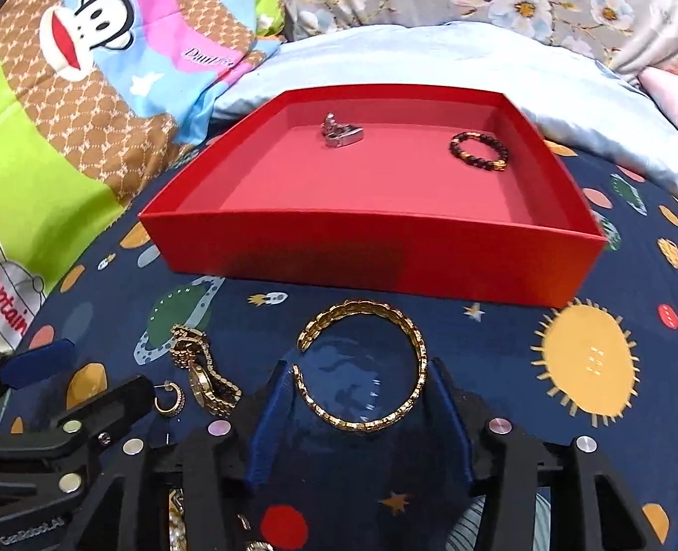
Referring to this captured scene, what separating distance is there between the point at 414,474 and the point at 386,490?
0.012 m

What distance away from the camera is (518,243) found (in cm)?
10.8

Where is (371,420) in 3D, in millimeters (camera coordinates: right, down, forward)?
(12, 58, 113)

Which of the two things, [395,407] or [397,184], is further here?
[397,184]

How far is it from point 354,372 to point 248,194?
6.81 inches

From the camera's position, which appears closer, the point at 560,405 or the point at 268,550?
the point at 268,550

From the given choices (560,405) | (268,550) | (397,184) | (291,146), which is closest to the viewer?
(268,550)

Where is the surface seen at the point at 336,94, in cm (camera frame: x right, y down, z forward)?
(-0.6, -19.6, 29.1)

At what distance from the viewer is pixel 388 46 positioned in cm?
56.5

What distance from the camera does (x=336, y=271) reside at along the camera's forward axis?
14.9cm

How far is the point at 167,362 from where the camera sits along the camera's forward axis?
14.3 centimetres

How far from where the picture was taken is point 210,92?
0.370 metres

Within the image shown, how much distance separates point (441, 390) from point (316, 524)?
7.0 centimetres

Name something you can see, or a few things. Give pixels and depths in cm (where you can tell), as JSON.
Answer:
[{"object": "gold cuff bracelet", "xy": [358, 307]}, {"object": "gold watch", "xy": [204, 380], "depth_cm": 11.8}, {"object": "silver watch", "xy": [340, 129], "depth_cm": 28.2}, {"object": "dark bead bracelet", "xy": [479, 152]}, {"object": "red tray", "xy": [358, 255], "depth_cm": 13.6}, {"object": "pale blue pillow", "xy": [407, 57], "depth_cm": 43.9}]

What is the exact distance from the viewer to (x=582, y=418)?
92 mm

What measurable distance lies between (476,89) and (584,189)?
0.145 metres

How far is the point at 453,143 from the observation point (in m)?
0.248

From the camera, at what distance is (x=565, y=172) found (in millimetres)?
129
